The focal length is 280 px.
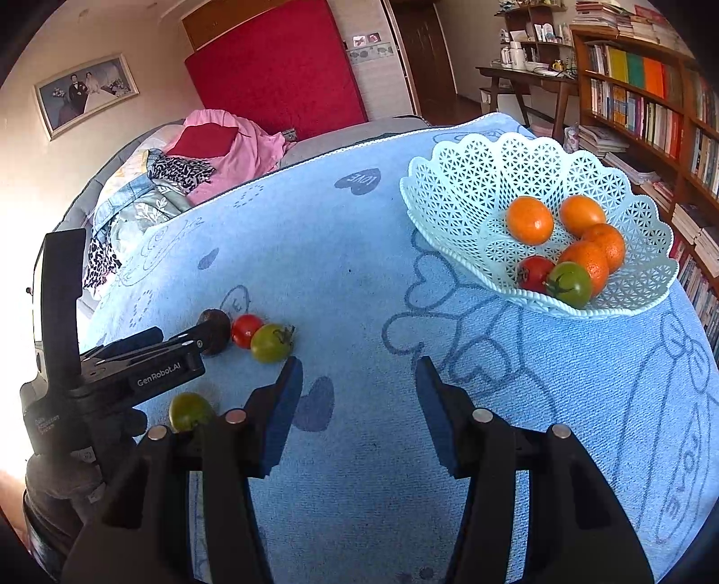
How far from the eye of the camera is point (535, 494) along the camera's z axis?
0.162ft

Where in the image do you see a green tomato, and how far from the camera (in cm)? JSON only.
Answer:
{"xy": [571, 283], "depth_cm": 11.4}

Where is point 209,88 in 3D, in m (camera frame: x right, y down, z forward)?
(-1.728, -2.434, 2.225)

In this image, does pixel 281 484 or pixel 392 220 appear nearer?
pixel 281 484

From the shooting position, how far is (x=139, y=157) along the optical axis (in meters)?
1.08

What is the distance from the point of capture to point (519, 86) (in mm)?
1688

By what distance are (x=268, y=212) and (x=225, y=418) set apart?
324 mm

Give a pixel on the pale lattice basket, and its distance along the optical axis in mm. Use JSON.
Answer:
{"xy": [450, 180], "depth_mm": 217}

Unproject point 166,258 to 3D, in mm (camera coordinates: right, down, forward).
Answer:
(-297, -56, 358)

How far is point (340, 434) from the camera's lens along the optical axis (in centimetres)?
14.6

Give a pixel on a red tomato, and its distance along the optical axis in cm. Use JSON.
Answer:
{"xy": [532, 271], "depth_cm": 14.2}

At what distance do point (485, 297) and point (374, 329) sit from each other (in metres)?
0.08

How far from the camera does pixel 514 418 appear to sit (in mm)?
117

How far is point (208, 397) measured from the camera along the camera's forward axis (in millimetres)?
186

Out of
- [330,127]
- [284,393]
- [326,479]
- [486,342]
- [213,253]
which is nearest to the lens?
[284,393]

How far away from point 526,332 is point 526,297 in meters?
0.06

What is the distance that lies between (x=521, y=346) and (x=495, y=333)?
0.061ft

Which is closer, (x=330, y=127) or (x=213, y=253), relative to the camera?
(x=213, y=253)

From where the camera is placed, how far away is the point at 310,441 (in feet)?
0.48

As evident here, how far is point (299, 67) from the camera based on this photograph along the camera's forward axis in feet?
6.90
